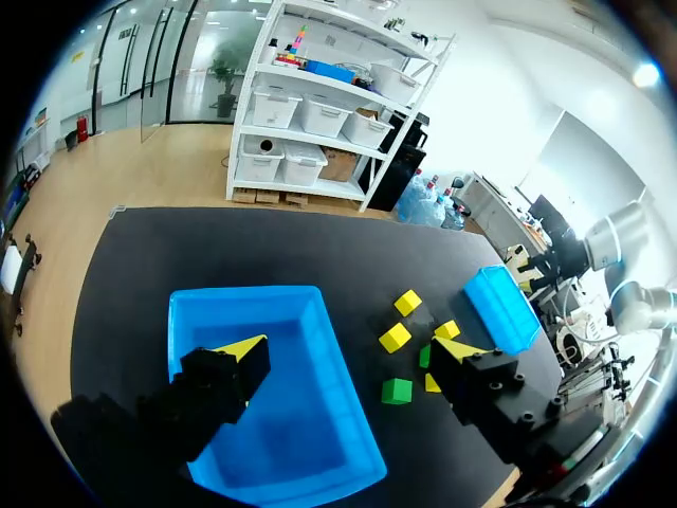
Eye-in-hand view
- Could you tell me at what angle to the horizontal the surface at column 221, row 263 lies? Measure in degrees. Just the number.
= 0
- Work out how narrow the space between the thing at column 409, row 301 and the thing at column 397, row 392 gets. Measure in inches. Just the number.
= 4.9
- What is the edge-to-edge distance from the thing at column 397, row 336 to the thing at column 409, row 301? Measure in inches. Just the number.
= 1.9
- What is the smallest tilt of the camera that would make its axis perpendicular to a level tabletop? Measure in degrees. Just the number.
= 48
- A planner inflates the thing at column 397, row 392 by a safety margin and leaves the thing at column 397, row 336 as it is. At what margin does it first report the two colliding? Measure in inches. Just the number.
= 2.0
